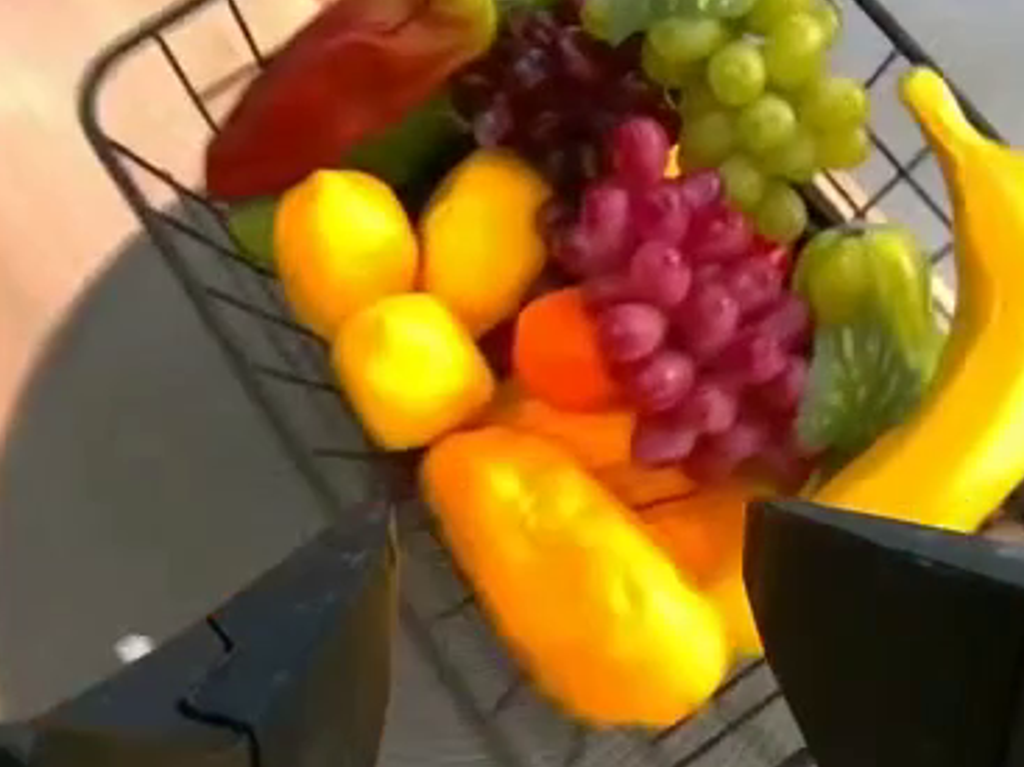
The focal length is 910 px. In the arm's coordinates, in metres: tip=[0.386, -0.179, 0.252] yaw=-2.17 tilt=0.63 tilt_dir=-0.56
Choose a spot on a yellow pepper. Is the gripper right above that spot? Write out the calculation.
Yellow pepper: at (606, 626)
Going straight down, the gripper lands at: (539, 594)
Error right in the picture ≈ 0.018 m
Error up in the picture ≈ -0.009 m
Picture right, in the arm's axes = (cos(yaw), sin(yaw)) = (cos(-2.17), sin(-2.17)) = (-0.564, -0.826)
Picture up, in the arm's axes = (-sin(yaw), cos(yaw)) = (0.826, -0.564)
Move = error right × picture right + error up × picture up = 0.018 × (-0.564, -0.826) + (-0.009) × (0.826, -0.564) = (-0.018, -0.010) m
New position = tip + move = (0.386, -0.179) + (-0.018, -0.010) = (0.368, -0.189) m
Length of the move = √((-0.018)² + (-0.010)²) = 0.021 m
Lined up (within 0.02 m)? 0.021 ≥ 0.02, so no
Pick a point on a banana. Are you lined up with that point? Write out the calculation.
Banana: at (936, 475)
Going straight down, the gripper lands at: (539, 594)
Error right in the picture ≈ 0.112 m
Error up in the picture ≈ 0.033 m
Picture right, in the arm's axes = (cos(yaw), sin(yaw)) = (cos(-2.17), sin(-2.17)) = (-0.564, -0.826)
Picture up, in the arm's axes = (-sin(yaw), cos(yaw)) = (0.826, -0.564)
Move = error right × picture right + error up × picture up = 0.112 × (-0.564, -0.826) + 0.033 × (0.826, -0.564) = (-0.036, -0.111) m
New position = tip + move = (0.386, -0.179) + (-0.036, -0.111) = (0.350, -0.290) m
Length of the move = √((-0.036)² + (-0.111)²) = 0.117 m
Lined up (within 0.02 m)? 0.117 ≥ 0.02, so no
